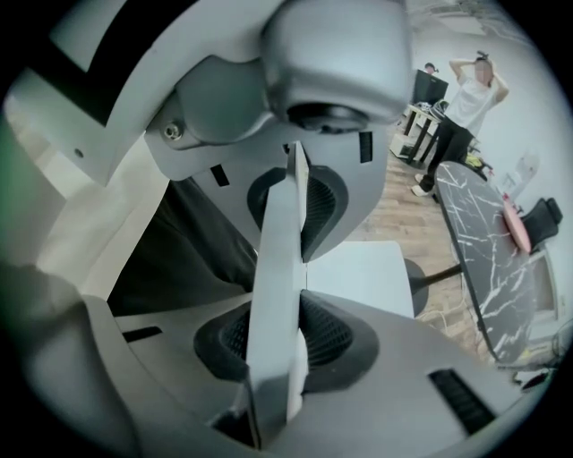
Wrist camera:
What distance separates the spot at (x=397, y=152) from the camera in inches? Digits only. 56.7
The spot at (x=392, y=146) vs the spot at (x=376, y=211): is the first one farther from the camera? yes
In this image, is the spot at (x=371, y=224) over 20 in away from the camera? yes
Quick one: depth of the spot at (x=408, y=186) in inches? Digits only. 47.4
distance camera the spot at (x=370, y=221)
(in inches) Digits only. 40.3
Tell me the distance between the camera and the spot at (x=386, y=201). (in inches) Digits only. 44.0
